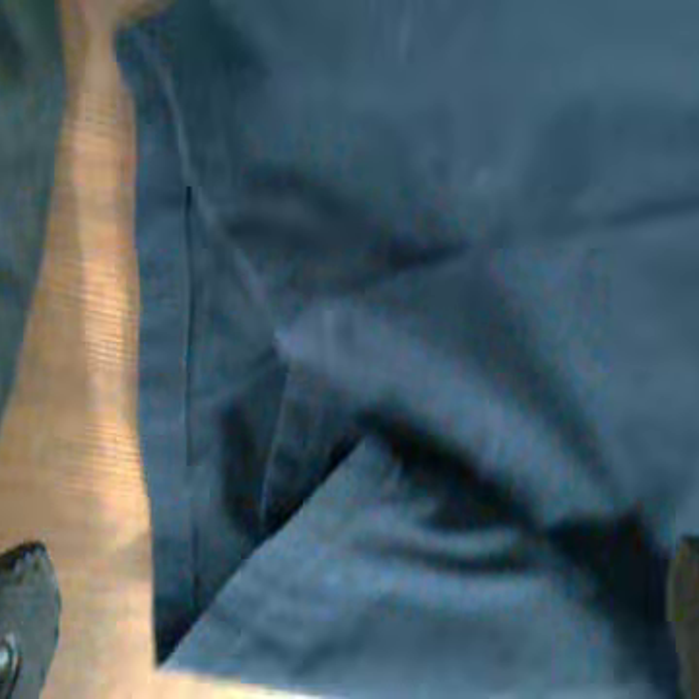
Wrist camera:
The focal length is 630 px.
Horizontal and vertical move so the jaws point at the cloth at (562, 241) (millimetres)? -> Right 64 mm, then up 14 mm
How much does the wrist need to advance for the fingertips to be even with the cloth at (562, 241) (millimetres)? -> Around 130 mm
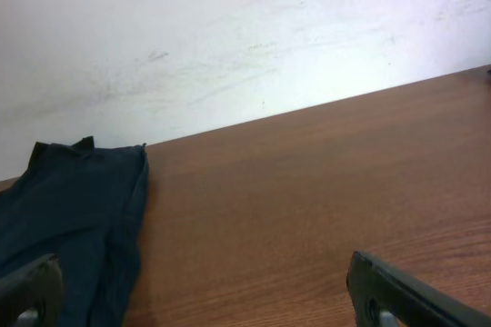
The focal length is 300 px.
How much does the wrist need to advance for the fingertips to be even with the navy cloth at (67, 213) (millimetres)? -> Around 231 mm
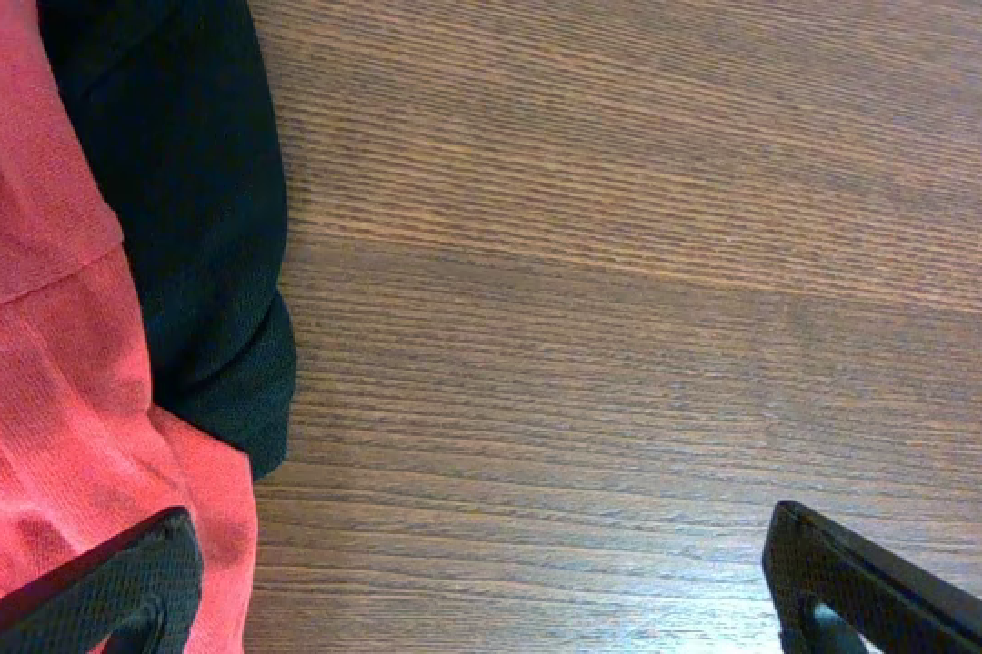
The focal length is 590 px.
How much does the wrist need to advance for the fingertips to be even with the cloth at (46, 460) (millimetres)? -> Around 23 mm
